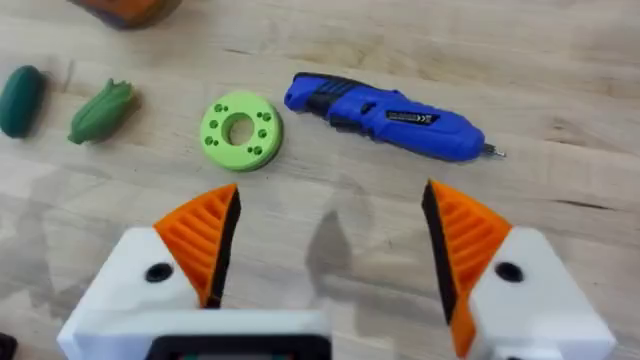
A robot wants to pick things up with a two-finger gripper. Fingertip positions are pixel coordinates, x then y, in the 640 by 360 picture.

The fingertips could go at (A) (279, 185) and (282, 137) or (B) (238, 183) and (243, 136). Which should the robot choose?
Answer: B

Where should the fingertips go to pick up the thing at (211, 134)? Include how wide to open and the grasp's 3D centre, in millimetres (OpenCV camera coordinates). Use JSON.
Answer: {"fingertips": [[240, 136], [245, 178]], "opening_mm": 50, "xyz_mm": [-91, -19, 409]}

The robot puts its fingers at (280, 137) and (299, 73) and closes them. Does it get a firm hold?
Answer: No

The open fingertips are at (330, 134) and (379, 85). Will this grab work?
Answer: Yes

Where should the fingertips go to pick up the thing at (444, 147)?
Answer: [[370, 150], [392, 84]]

